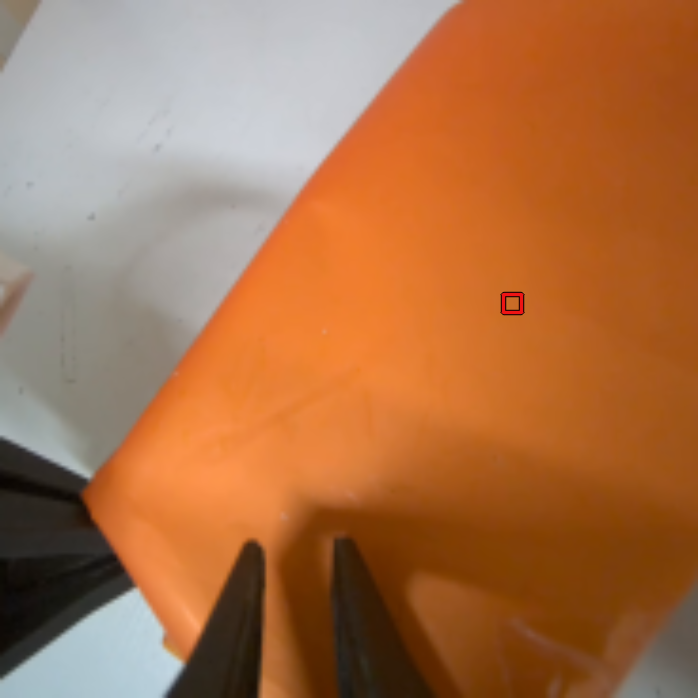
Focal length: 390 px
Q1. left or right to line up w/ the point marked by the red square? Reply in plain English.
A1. Right, that's it.

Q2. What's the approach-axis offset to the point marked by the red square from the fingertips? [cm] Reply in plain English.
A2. 2.9cm from the fingertips.

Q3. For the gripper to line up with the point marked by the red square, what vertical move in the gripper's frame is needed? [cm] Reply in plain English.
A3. The point marked by the red square is 5.1cm up.

